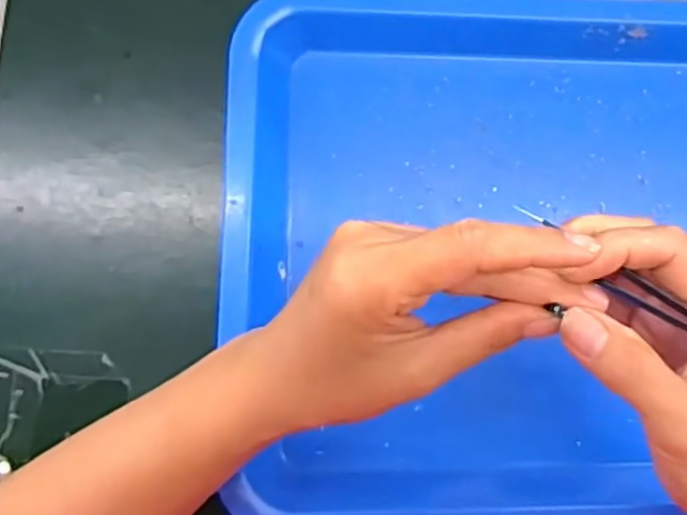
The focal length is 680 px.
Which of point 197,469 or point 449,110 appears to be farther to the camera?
point 449,110

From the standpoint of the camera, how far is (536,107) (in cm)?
35.0

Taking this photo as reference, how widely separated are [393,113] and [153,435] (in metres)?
0.19

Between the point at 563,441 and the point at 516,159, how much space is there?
0.507 ft

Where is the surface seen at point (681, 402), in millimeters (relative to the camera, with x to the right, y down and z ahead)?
(117, 51, 220)

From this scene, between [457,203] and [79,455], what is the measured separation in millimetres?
201

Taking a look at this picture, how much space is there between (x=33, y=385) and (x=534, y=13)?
312 millimetres

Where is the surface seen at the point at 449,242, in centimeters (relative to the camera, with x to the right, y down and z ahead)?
(3.5, -0.5, 21.7)

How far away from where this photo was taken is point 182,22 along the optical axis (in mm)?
376

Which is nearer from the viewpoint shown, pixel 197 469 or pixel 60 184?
pixel 197 469

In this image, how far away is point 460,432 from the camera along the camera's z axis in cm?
36.4

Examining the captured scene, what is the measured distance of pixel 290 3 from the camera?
0.34m

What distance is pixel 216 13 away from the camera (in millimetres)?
376

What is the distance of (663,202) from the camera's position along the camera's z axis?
34.1 centimetres

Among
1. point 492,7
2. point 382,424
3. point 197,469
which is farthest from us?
point 382,424

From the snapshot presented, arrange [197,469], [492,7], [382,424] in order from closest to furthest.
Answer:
[197,469]
[492,7]
[382,424]

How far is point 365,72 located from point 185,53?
3.78 inches

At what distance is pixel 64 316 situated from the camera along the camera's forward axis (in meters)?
0.38

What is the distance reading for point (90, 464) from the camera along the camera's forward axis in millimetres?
307

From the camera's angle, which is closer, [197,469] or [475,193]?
[197,469]

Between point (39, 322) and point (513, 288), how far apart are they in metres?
0.25

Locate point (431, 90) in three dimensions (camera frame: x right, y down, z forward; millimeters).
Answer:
(48, -89, 356)

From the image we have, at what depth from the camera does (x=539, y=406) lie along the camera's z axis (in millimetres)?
363
